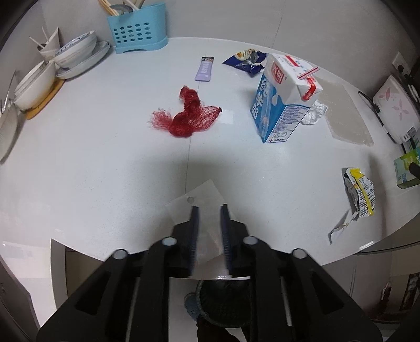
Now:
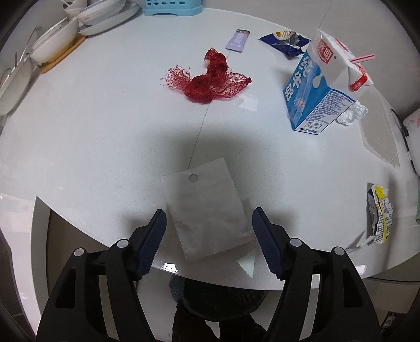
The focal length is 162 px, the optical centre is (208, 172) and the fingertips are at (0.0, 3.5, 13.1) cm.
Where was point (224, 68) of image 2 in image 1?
[197, 103]
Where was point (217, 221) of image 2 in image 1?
[216, 230]
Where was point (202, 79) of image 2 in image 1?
[181, 116]
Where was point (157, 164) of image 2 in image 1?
[160, 194]
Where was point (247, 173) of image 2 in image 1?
[231, 188]
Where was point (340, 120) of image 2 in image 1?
[305, 122]
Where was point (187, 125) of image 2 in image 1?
[177, 158]
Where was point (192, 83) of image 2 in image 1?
[174, 122]
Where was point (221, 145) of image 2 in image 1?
[206, 169]
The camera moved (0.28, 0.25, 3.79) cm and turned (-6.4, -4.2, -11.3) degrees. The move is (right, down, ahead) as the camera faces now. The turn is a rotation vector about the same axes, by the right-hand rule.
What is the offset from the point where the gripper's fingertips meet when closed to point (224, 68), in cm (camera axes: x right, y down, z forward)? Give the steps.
Same point in image 1: (197, 103)
Lens distortion: too large to triangulate
Depth ≈ 15.9 cm
Right of the camera ≈ 1.9 cm
Down from the camera ≈ -12.1 cm
Offset = (right, down, depth) - fingertips = (1.9, -12.1, 15.9) - (0.0, 3.5, 13.1) = (1.9, -15.6, 2.8) cm
Between the fingers? no
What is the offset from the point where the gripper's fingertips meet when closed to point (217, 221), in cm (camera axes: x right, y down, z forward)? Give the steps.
Same point in image 1: (216, 230)
Lens distortion: too large to triangulate
Depth ≈ 13.6 cm
Right of the camera = (x - centre x) * depth / focal length = (217 - 208) * 13.6 / 162 = 0.8 cm
Down from the camera = (y - centre y) * depth / focal length = (221 - 172) * 13.6 / 162 = 4.1 cm
Offset = (right, down, depth) - fingertips = (0.8, 4.1, 13.6) - (0.0, 3.5, 13.1) = (0.8, 0.6, 0.5) cm
Between the fingers? yes
